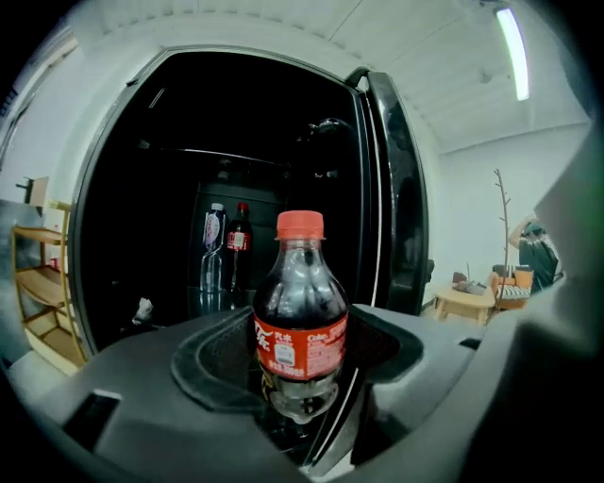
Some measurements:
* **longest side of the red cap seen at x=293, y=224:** 1.1 inches
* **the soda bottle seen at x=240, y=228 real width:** 2.5 inches
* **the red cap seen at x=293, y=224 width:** 0.6 inches
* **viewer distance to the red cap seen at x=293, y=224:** 3.1 inches
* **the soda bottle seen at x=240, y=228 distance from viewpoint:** 14.0 inches
